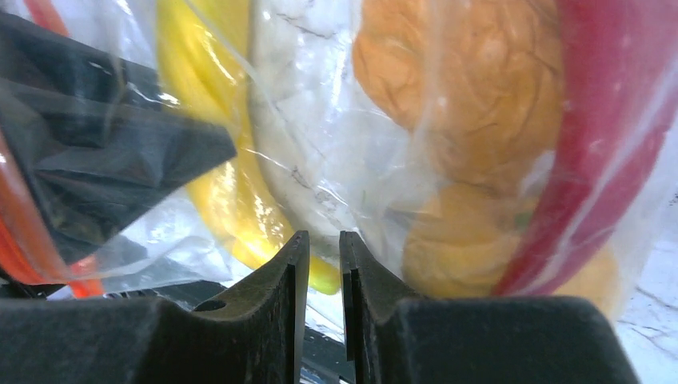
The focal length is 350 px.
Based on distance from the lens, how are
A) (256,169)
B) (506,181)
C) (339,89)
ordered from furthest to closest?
1. (256,169)
2. (339,89)
3. (506,181)

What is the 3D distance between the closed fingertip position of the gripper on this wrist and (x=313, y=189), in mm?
26

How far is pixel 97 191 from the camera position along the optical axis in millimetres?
129

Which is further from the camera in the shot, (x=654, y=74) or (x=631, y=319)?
(x=631, y=319)

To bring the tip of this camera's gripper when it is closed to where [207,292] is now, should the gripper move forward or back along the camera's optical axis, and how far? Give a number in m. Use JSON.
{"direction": "forward", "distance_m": 0.143}

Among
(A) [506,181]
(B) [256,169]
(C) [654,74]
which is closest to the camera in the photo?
(C) [654,74]

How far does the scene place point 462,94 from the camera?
10.7 cm

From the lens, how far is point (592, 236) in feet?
0.360

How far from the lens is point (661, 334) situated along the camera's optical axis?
0.117 m

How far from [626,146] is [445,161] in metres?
0.050

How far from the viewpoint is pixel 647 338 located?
0.394 ft

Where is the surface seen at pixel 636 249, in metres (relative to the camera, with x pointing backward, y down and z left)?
(-0.109, 0.017, -0.094)

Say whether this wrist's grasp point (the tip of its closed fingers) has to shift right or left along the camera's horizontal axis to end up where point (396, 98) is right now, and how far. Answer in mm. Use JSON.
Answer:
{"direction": "right", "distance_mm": 26}

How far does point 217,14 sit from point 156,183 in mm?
75

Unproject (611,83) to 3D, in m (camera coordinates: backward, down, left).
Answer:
(-0.088, -0.029, -0.070)

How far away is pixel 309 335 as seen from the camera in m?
0.249

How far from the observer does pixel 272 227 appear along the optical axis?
0.185 meters

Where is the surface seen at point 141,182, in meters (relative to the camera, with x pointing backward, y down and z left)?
(-0.140, -0.005, 0.082)

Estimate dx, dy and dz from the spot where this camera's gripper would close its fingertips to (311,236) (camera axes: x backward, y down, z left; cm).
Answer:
(-2.8, 0.3, 0.9)

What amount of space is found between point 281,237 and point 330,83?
88 millimetres

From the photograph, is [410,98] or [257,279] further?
[410,98]

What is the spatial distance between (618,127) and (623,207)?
0.027m

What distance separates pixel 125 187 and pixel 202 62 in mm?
64

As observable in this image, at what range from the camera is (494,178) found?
114 millimetres

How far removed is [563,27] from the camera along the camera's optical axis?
0.088 metres

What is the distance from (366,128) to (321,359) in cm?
19.5

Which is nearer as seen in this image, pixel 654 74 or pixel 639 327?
pixel 654 74
